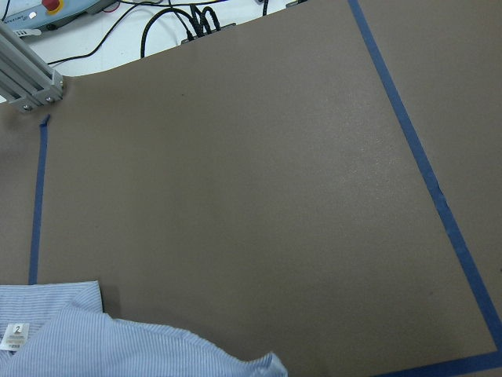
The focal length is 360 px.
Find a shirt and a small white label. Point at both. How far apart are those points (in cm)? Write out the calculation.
Shirt: at (75, 339), depth ≈ 32.8 cm
Small white label: at (14, 339), depth ≈ 34.7 cm
Gap across the image ≈ 6.9 cm
Depth gap = 34.7 − 32.8 = 1.9 cm
Straight-line distance = √(gap across the image² + depth gap²) = √(6.9² + 1.9²) = 7.2 cm
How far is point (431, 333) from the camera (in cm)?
26.9
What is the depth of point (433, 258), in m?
0.289
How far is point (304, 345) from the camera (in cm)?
28.6
